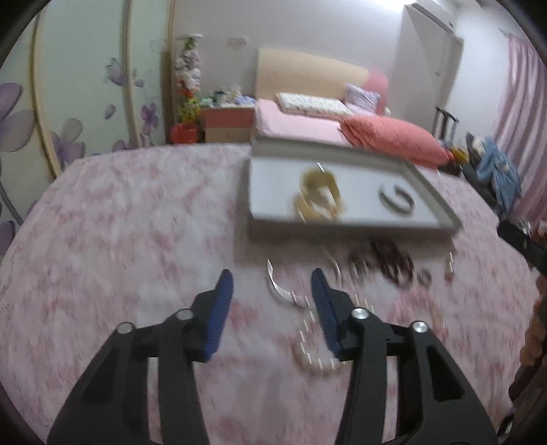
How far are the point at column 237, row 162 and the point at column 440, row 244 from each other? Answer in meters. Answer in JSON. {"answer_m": 0.354}
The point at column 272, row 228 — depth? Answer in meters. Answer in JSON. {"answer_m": 0.202}
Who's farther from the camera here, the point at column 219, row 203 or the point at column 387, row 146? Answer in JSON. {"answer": "point at column 387, row 146"}
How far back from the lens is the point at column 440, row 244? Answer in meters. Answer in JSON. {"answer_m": 0.244}
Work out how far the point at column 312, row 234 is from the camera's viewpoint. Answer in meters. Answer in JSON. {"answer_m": 0.211}
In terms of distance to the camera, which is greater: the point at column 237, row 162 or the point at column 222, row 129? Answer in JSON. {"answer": "point at column 222, row 129"}
